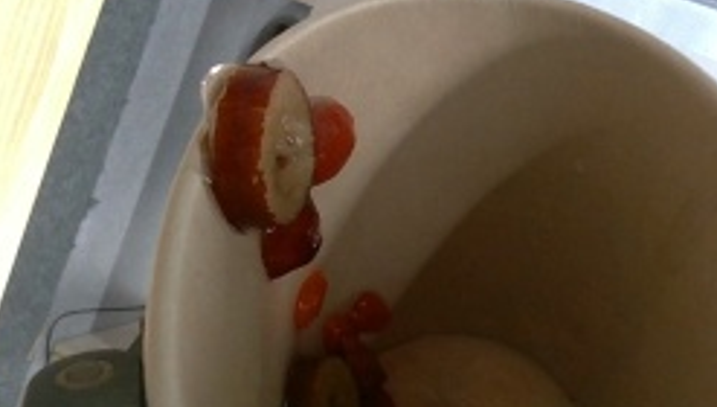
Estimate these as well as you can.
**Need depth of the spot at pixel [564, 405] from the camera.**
143 millimetres.

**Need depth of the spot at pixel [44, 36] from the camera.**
411 millimetres.

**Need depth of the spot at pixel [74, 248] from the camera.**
1553 millimetres.

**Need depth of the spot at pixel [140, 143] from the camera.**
1648 millimetres.

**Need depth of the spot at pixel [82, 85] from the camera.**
1370 millimetres.

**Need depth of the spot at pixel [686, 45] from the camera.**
1326 millimetres.

